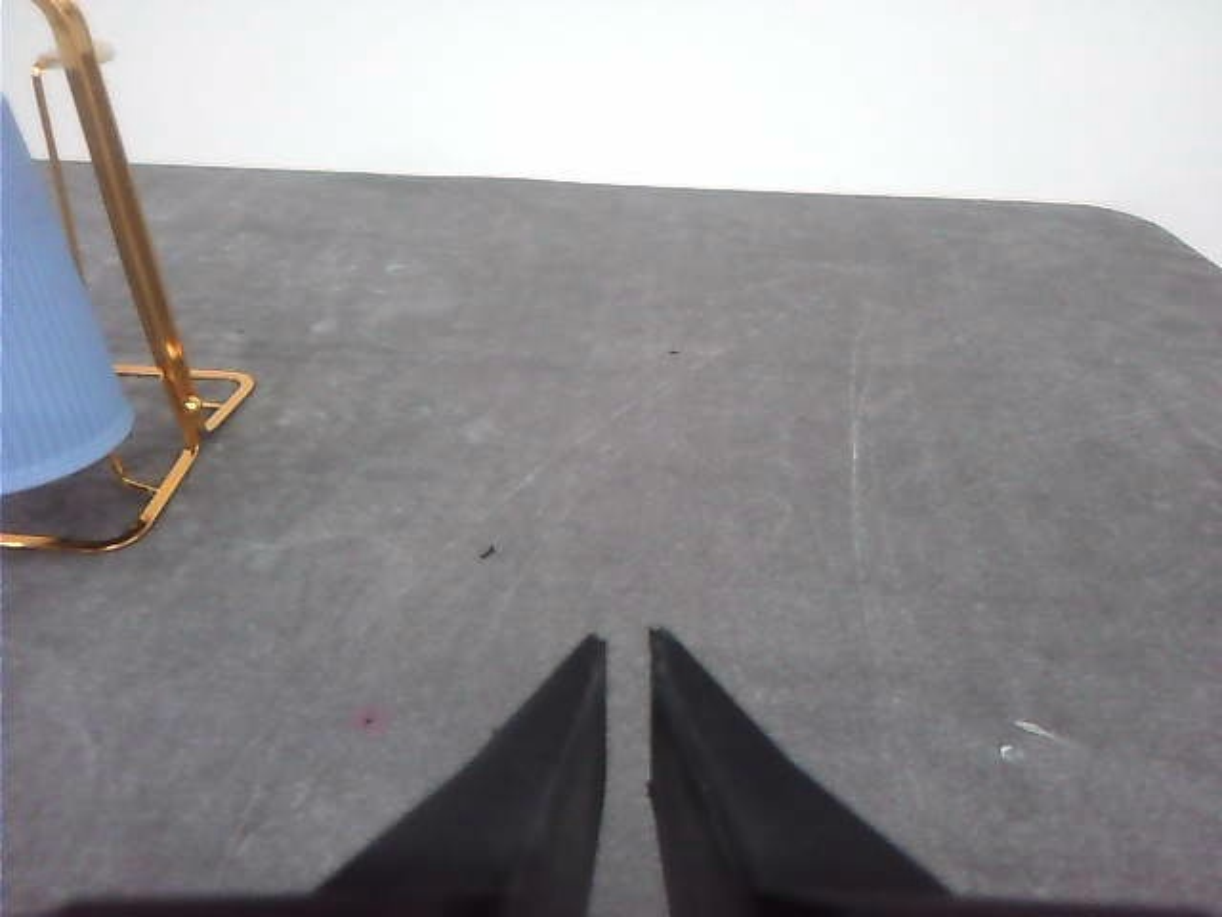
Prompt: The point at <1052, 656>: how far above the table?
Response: 0.000 m.

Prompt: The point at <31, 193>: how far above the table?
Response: 0.120 m.

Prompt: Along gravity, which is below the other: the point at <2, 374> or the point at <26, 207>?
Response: The point at <2, 374>.

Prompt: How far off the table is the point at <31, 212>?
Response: 0.116 m.

